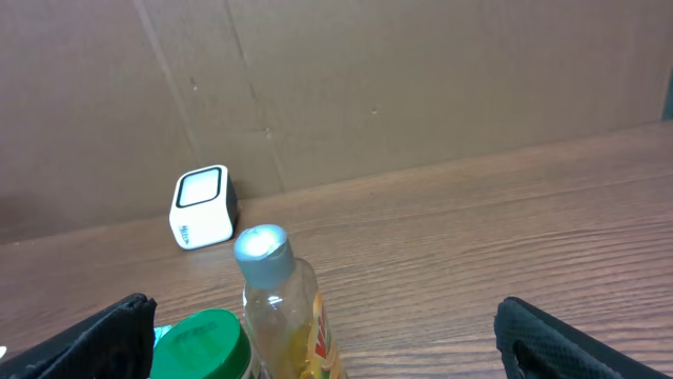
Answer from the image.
Viewed upside down, would the yellow bottle at pixel (284,308) look lower in the photo than the silver cap at pixel (263,248)? no
If the green-lidded jar at pixel (204,351) were pushed to the left in the image, would it end up nearer the photo's centre? no
